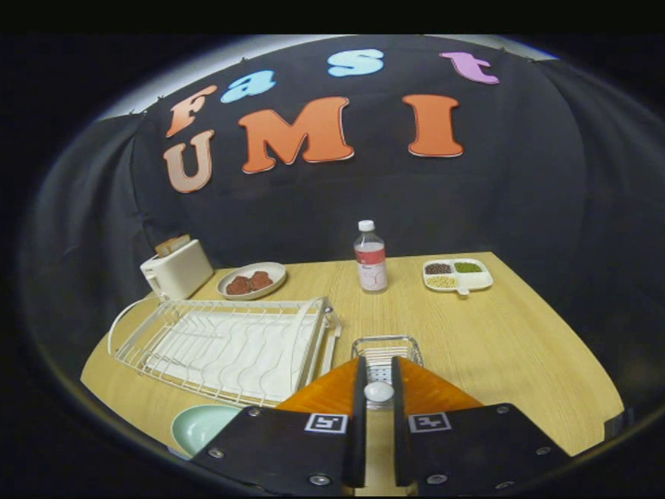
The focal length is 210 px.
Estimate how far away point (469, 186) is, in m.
0.580
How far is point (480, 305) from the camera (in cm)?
40.0
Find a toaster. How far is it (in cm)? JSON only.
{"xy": [175, 269], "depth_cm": 45.9}
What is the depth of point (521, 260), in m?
0.697
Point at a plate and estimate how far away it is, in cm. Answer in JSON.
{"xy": [202, 426], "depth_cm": 17.7}
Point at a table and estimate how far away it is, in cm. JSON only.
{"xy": [523, 349], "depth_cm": 27.9}
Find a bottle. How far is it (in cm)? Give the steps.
Position in the image: (370, 258)
Edge pixels: (367, 219), (373, 292)
Apparent span = sqrt((373 - 367)^2 + (292 - 219)^2) = 73 px
Real span ≈ 16.4 cm
Distance from the camera = focal length * real span / apparent span = 210 * 16.4 / 73 = 47.2 cm
